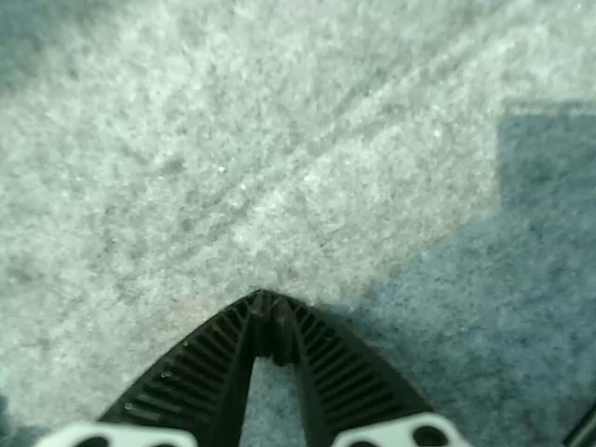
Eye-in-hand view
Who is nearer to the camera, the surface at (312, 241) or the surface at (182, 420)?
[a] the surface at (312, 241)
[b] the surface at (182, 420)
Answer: b
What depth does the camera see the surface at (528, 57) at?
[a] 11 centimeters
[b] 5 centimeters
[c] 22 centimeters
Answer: a
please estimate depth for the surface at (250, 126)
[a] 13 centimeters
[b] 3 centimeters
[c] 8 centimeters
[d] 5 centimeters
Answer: a
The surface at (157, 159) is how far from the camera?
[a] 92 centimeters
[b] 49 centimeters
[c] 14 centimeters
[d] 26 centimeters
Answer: c
